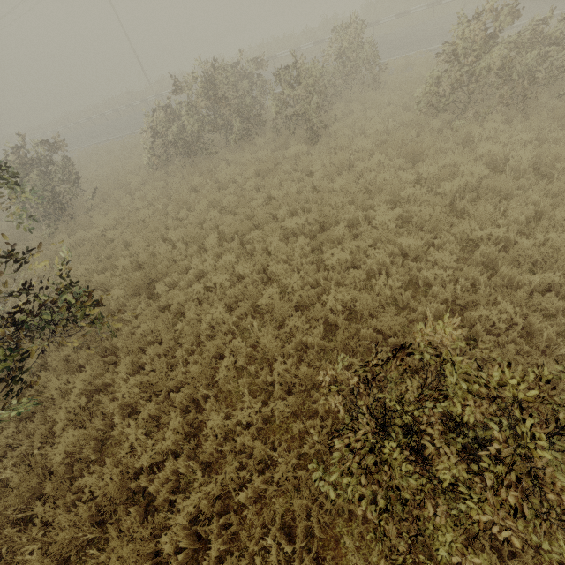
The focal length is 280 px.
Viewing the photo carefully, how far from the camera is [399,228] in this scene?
7242 mm

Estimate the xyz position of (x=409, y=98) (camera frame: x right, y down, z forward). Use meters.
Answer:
(5.43, -7.90, 12.12)

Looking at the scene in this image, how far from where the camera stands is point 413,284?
5980 mm

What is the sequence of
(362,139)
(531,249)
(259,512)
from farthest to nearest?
1. (362,139)
2. (531,249)
3. (259,512)

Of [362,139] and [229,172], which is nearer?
[362,139]

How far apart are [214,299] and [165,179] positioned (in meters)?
9.69

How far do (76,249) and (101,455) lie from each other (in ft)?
30.1

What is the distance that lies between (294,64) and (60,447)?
532 inches

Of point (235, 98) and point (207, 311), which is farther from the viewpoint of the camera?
point (235, 98)

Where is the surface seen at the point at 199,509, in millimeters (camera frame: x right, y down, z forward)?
(-1211, 3300, 4102)

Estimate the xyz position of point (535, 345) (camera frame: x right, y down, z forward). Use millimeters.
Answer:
(4060, 1013, 4535)

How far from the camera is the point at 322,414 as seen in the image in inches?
178

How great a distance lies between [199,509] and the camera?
171 inches

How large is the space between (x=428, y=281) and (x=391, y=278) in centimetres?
70

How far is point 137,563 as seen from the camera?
3795 mm

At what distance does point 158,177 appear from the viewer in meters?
13.6

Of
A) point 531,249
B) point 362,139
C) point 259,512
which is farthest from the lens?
point 362,139

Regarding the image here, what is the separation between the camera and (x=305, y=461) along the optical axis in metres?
4.39

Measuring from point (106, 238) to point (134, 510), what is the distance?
9366mm

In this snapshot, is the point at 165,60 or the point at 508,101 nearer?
the point at 508,101

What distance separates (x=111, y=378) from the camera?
630 centimetres

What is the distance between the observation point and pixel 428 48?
50.6ft
